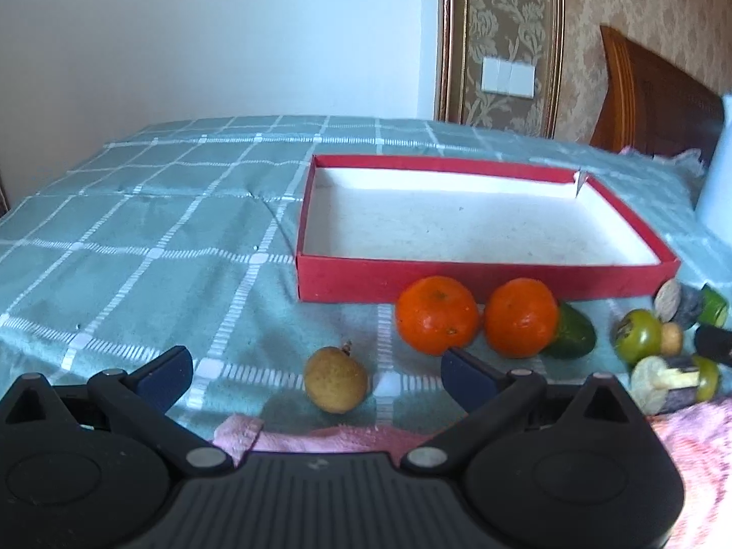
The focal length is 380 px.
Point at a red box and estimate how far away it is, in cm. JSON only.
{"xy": [382, 223], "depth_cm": 30.7}
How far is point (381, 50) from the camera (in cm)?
81.8
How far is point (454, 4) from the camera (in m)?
0.684
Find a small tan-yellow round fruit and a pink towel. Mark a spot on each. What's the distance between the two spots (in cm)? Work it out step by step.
Small tan-yellow round fruit: pixel (337, 381), depth ~ 15.2 cm
Pink towel: pixel (241, 433), depth ~ 13.4 cm
Gap in the image plane ~ 4.2 cm
Depth gap = 15.2 - 13.4 = 1.8 cm
Straight-line distance = sqrt(gap in the image plane**2 + depth gap**2) = sqrt(4.2**2 + 1.8**2) = 4.6 cm
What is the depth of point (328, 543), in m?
0.041
